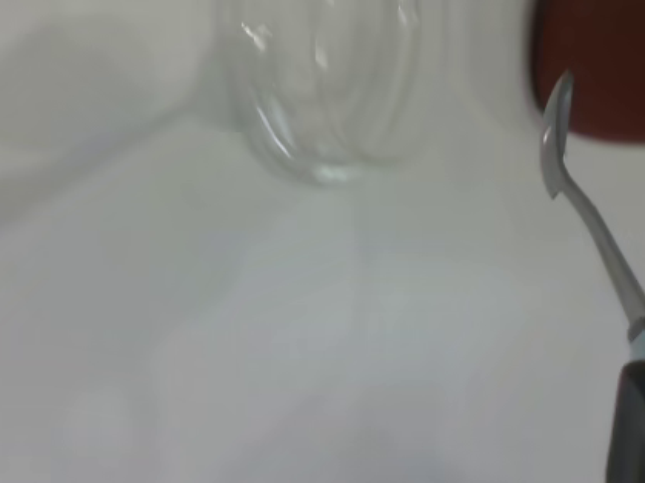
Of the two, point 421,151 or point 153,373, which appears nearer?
point 153,373

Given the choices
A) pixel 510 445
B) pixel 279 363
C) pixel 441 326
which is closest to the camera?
pixel 279 363

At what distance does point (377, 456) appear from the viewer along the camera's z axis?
34.1 centimetres

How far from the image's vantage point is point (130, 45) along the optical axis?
20.9 centimetres

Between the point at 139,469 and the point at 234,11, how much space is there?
0.380 ft

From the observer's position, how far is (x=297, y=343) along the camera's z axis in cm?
28.5

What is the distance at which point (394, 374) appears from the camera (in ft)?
1.124

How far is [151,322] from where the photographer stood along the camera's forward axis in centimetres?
23.0

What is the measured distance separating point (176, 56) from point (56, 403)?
0.273ft

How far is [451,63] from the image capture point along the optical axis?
1.115 ft

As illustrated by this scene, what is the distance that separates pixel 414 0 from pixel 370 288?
97mm

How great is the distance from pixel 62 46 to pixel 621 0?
247 millimetres

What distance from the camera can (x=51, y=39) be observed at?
0.192m

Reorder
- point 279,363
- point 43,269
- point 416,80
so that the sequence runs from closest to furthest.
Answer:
point 43,269, point 279,363, point 416,80

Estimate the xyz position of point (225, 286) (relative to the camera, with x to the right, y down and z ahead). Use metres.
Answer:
(-0.026, 0.012, 0.251)

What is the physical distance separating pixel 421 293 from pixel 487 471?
0.131 metres

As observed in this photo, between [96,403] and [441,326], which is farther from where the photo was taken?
[441,326]

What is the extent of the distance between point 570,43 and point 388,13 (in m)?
0.115

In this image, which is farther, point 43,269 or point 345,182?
point 345,182

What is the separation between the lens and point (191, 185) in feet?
0.765

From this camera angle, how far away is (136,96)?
21.3 centimetres

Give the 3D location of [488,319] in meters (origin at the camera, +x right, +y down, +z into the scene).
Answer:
(0.073, 0.034, 0.410)

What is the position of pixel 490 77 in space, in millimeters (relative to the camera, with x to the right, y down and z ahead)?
(66, -65, 370)
